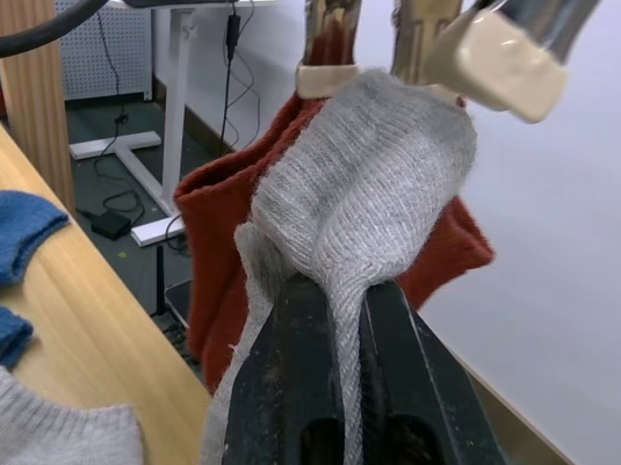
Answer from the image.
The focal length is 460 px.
Prompt: camera to the spot at 11,332 distance pls
Options: 12.3 centimeters | 84.0 centimeters | 44.3 centimeters | 23.3 centimeters
Response: 23.3 centimeters

Prompt: depth of the soft grey knit sock at 375,175
Options: 8.4 centimeters | 13.2 centimeters
Response: 8.4 centimeters

Prompt: Estimate the camera's range to the spot at 8,292.
Options: 91.5 centimeters | 26.6 centimeters | 49.3 centimeters
Response: 26.6 centimeters

Prompt: which one is more distant the spot at 78,413 or the spot at 300,334
Options: the spot at 78,413 | the spot at 300,334
Response: the spot at 78,413

